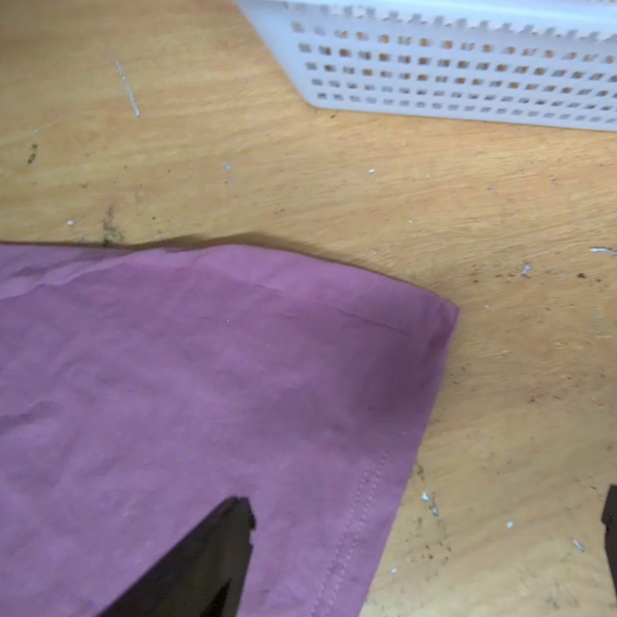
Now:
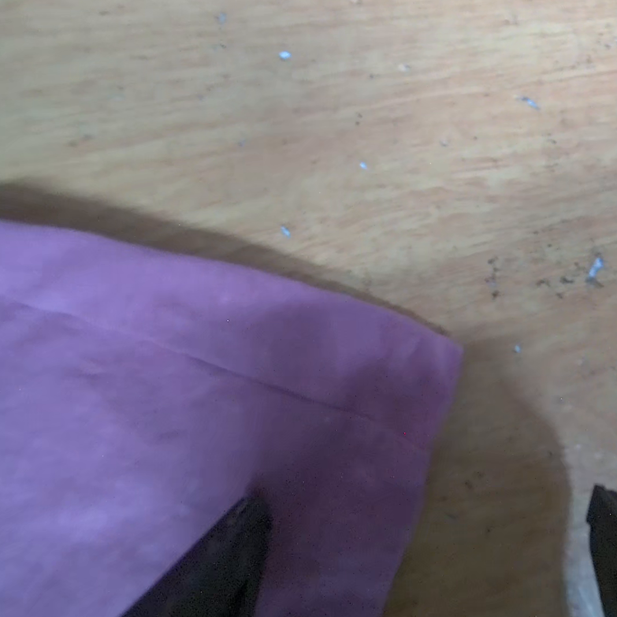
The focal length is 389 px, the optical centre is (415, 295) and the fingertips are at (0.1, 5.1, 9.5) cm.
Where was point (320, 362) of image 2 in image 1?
[394, 311]
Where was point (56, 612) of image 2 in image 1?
[279, 416]
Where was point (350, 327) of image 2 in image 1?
[408, 296]
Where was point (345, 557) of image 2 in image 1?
[407, 398]
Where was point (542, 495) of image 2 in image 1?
[499, 375]
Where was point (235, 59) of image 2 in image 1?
[349, 173]
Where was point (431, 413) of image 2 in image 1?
[446, 335]
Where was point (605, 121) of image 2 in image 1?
[530, 199]
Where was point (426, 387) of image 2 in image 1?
[444, 324]
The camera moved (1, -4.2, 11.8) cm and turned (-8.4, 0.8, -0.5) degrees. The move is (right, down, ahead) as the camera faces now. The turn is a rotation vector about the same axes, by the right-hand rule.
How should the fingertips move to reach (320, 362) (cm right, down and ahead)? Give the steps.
Match in image 1: (394, 311)
Lens distortion: small
Corrected for the turn = (394, 311) rotated by (8.4, -0.8, 0.5) degrees = (389, 254)
Parallax in y = 254 − 362 = -108 px
Pixels from centre = 254 − 295 = -41 px
Depth = (focal length × move down − pixels from centre × move ahead) ÷ parallax = (389 × (-4.2) − (-41) × 11.8) ÷ (-108) = (-1633.8 − (-483.8)) ÷ (-108) = -1150 ÷ (-108) = 10.6 cm
Right of the camera = (x − centre x) × depth ÷ focal length = (320 − 415) × 10.6 ÷ 389 = -2.6 cm
Down from the camera = (y − centre y) × depth ÷ focal length = (362 − 295) × 10.6 ÷ 389 = 1.8 cm
Offset = (right, down, depth) − fingertips = (-2.6, 1.8, 10.6) − (0.1, 5.1, 9.5) = (-2.7, -3.3, 1.1) cm
Between the fingers? no
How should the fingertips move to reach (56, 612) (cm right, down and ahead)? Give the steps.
Match in image 1: (279, 416)
Lens distortion: small
Corrected for the turn = (279, 416) rotated by (8.4, -0.8, 0.5) degrees = (277, 355)
Parallax in y = 355 − 612 = -257 px
Pixels from centre = 355 − 295 = 60 px
Depth = (focal length × move down − pixels from centre × move ahead) ÷ parallax = (389 × (-4.2) − 60 × 11.8) ÷ (-257) = (-1633.8 − 708) ÷ (-257) = -2341.8 ÷ (-257) = 9.1 cm
Right of the camera ≈ -8.4 cm
Down from the camera ≈ 6.9 cm
Offset = (right, down, depth) − fingertips = (-8.4, 6.9, 9.1) − (0.1, 5.1, 9.5) = (-8.5, 1.8, -0.4) cm
Between the fingers? no
